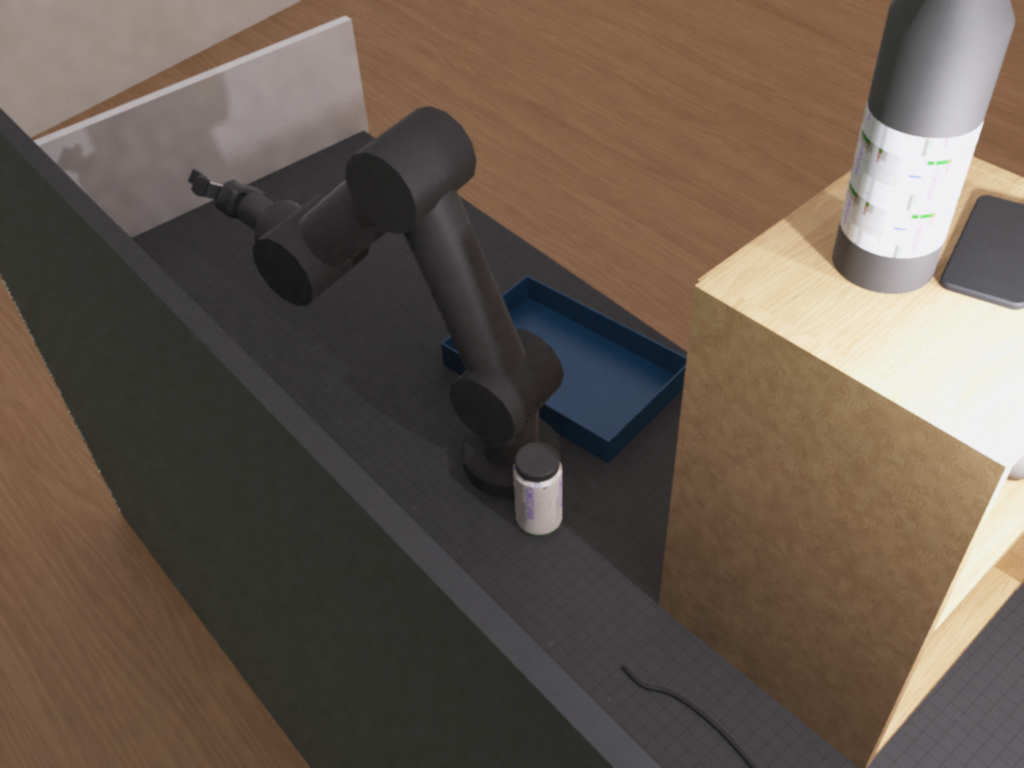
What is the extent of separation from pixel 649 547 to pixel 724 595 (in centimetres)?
20.1

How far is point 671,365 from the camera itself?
1550mm

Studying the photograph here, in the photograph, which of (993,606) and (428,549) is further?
(993,606)

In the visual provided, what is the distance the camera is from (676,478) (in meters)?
1.102

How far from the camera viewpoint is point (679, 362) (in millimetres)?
1533

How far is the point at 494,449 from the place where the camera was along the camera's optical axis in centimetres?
138.3

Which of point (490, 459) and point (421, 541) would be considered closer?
point (421, 541)

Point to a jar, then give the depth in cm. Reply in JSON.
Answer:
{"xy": [538, 489], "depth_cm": 128.8}

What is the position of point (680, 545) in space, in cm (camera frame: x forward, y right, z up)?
(116.8, 18.9, -18.2)

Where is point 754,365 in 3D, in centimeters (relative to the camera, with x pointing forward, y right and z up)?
(91.1, 21.3, 1.6)

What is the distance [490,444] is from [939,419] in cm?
68.8

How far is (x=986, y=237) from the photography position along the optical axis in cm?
93.4

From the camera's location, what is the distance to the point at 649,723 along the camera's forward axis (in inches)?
46.32

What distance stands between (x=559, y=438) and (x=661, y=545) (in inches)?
8.93

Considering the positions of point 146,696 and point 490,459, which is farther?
point 146,696

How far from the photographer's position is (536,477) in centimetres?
127.5

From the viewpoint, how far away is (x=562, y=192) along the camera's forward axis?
296.4cm

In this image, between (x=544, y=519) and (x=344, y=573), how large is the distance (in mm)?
501
